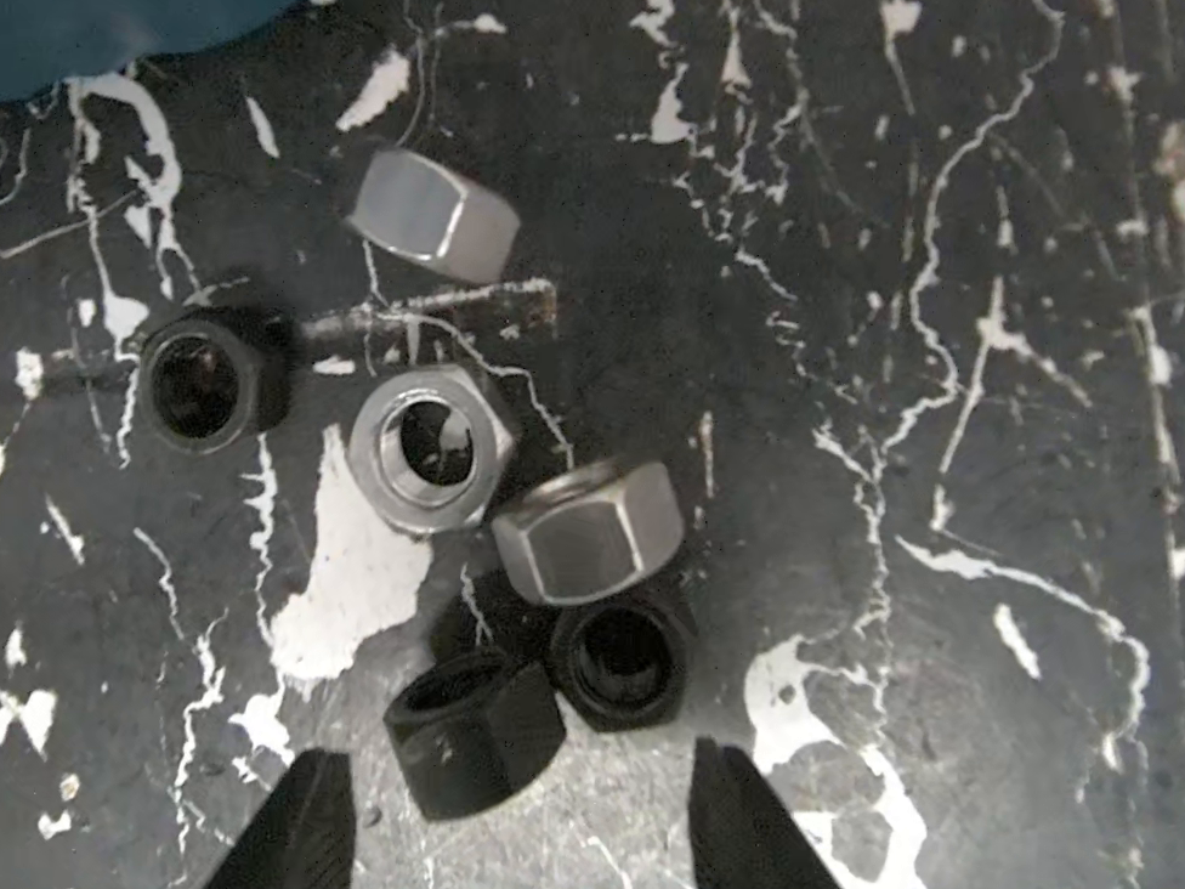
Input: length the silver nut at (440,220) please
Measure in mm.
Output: 22
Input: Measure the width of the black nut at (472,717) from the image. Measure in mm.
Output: 23
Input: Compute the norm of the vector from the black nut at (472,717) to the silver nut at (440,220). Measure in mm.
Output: 64
